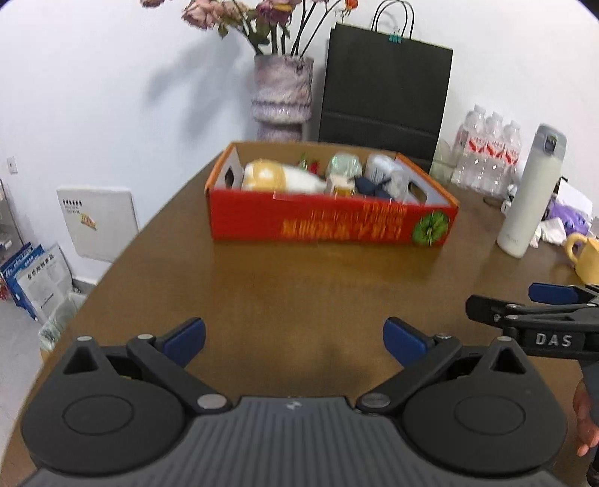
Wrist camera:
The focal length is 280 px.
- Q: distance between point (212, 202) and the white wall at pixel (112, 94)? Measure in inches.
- 25.8 inches
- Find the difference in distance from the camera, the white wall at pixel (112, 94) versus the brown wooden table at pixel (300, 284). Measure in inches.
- 11.8 inches
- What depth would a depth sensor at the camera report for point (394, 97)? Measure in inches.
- 18.4 inches
